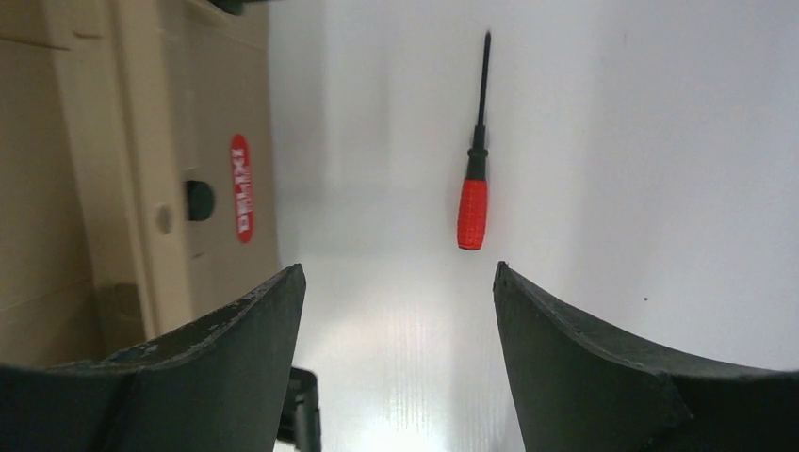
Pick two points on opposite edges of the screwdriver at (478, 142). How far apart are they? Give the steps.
Actual size ~ 16.7 cm
Opposite edges: (468, 250), (490, 33)
Apparent size = sqrt((490 - 468)**2 + (250 - 33)**2) = 218 px
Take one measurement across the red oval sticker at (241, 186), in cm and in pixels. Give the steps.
Actual size ~ 7.8 cm
Opposite edges: (238, 134), (246, 242)
Apparent size = sqrt((246 - 238)**2 + (242 - 134)**2) = 108 px
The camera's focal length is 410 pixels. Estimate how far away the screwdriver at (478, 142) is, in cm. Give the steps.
Depth = focal length * actual size / apparent size = 410 * 16.7 / 218 = 31.4 cm
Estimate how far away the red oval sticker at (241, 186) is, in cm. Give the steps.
Depth = focal length * actual size / apparent size = 410 * 7.8 / 108 = 29.6 cm
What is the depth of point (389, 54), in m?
0.32
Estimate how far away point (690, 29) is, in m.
0.29
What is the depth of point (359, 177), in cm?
34.7
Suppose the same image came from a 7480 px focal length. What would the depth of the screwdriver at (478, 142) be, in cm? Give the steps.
Depth = focal length * actual size / apparent size = 7480 * 16.7 / 218 = 573.0 cm
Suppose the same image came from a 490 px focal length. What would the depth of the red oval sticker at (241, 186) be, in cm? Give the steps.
Depth = focal length * actual size / apparent size = 490 * 7.8 / 108 = 35.4 cm
